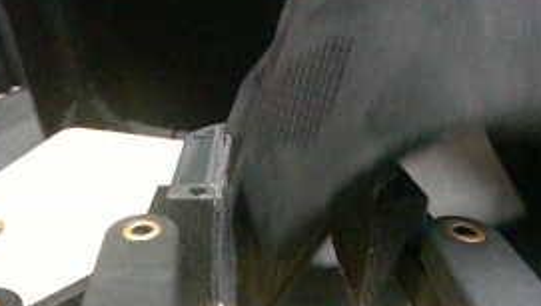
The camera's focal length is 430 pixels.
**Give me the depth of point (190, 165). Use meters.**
0.089 meters.

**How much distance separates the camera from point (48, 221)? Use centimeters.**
48.8 centimeters.

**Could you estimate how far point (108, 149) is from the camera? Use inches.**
24.8 inches.

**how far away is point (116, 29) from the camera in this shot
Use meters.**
1.270 meters.

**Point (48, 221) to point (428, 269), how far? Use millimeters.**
507 millimeters.

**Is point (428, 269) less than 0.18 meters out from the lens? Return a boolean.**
True

